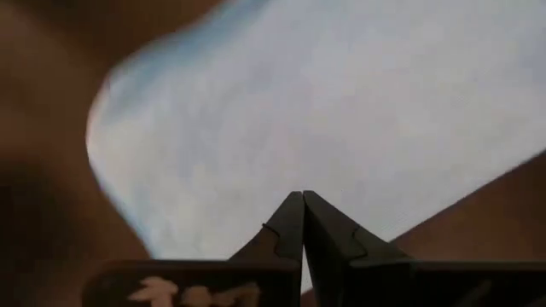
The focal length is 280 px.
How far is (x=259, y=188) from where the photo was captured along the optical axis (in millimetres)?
181

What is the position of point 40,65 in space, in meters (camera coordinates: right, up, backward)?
(-0.191, 0.074, -0.223)

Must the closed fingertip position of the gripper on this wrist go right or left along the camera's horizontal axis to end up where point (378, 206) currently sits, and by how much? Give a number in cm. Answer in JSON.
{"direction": "right", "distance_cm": 5.2}

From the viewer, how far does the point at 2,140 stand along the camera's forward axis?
0.227 metres

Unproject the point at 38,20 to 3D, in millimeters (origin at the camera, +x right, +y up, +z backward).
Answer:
(-195, 112, -226)

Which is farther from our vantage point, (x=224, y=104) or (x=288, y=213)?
(x=224, y=104)

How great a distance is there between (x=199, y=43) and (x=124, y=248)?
157 millimetres

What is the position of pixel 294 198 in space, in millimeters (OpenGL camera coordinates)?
(7, -15, -97)

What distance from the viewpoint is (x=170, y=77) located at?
0.199m

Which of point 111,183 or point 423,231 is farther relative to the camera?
point 111,183

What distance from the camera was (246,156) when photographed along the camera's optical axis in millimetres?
184

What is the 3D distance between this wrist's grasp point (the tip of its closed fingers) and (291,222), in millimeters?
33

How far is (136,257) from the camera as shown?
196 millimetres

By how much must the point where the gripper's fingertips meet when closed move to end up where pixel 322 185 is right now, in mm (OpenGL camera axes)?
(20, 0, -64)

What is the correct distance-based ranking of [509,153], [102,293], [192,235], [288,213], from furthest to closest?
[192,235], [509,153], [288,213], [102,293]

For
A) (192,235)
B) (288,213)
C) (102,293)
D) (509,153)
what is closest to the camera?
(102,293)

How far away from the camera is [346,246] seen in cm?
6.3

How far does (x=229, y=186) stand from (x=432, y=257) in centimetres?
12.9

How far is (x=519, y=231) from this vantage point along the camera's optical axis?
150 millimetres

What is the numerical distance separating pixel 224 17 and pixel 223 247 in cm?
15.8

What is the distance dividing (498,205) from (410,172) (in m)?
0.049

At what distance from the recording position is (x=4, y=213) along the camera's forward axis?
0.729ft

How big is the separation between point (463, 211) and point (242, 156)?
136 mm

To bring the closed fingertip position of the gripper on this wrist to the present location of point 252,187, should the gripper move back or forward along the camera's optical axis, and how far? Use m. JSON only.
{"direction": "forward", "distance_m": 0.073}

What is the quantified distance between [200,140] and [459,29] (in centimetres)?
17.6

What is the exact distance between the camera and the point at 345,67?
0.571 feet

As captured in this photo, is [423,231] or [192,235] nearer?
[423,231]
